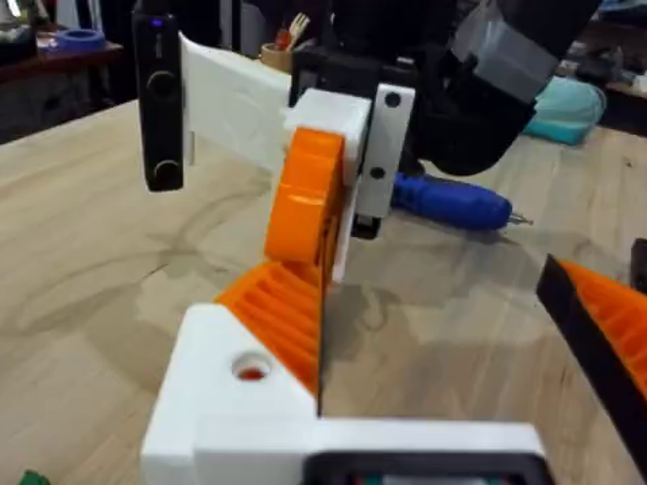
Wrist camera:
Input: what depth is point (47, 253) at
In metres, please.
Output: 0.435 m
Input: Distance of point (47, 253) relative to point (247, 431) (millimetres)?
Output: 418 mm
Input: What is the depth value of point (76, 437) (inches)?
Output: 11.6 in
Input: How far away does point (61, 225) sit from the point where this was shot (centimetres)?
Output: 47.3 cm
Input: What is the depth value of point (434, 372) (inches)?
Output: 14.5 in
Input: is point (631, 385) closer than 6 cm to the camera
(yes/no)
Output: no
